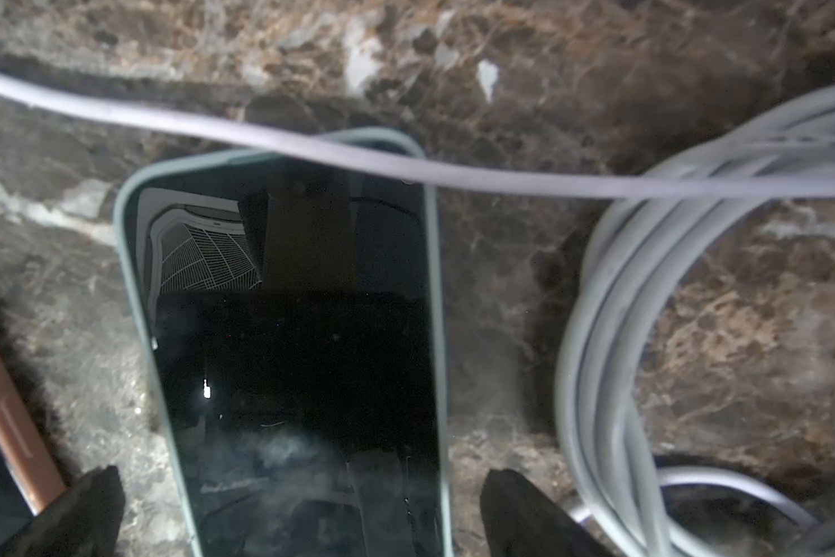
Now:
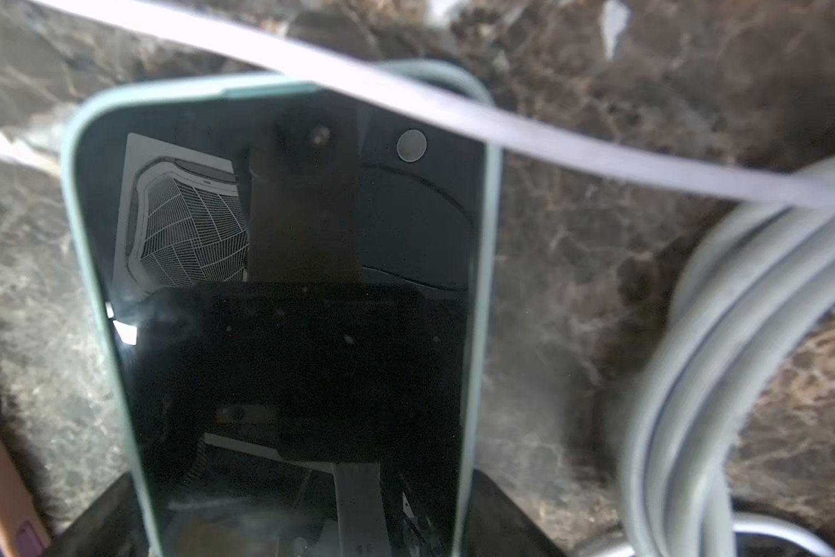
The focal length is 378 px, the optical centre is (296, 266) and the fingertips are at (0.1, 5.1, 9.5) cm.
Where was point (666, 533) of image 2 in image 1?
[603, 479]
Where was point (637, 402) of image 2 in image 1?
[561, 369]
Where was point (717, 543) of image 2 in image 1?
[645, 482]
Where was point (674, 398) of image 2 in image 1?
[586, 361]
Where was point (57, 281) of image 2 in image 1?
[86, 313]
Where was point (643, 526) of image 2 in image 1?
[586, 476]
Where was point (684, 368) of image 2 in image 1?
[589, 335]
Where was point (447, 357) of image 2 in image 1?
[415, 345]
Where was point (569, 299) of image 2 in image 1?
[495, 289]
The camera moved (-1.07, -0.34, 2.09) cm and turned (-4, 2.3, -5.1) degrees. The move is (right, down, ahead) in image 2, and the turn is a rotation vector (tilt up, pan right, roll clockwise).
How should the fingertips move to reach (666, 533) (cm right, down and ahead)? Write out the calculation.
Same point in image 1: (603, 479)
Lens distortion: small
With the camera's turn undone = (603, 479) rotated by (4, -2.3, 5.1) degrees = (551, 464)
Parallax in x = 551 - 666 = -115 px
Pixels from centre = 551 - 296 = 255 px
Depth = (focal length · move right - pixels from centre · move ahead) / parallax = (378 · (-1.07) - 255 · 2.09) / (-115) = (-404.46 - 532.95) / (-115) = -937.41 / (-115) = 8.2 cm
Right of the camera ≈ 8.0 cm
Down from the camera ≈ 5.4 cm
Offset = (right, down, depth) - fingertips = (8.0, 5.4, 8.2) - (0.1, 5.1, 9.5) = (7.9, 0.3, -1.3) cm
Would the fingertips close on that exact spot? no
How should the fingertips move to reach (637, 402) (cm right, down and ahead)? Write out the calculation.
Same point in image 1: (561, 369)
Lens distortion: small
With the camera's turn undone = (561, 369) rotated by (4, -2.3, 5.1) degrees = (526, 360)
Parallax in x = 526 - 637 = -111 px
Pixels from centre = 526 - 296 = 230 px
Depth = (focal length · move right - pixels from centre · move ahead) / parallax = (378 · (-1.07) - 230 · 2.09) / (-111) = (-404.46 - 480.7) / (-111) = -885.16 / (-111) = 8.0 cm
Right of the camera ≈ 7.2 cm
Down from the camera ≈ 2.7 cm
Offset = (right, down, depth) - fingertips = (7.2, 2.7, 8.0) - (0.1, 5.1, 9.5) = (7.1, -2.4, -1.5) cm
Would the fingertips close on that exact spot? no
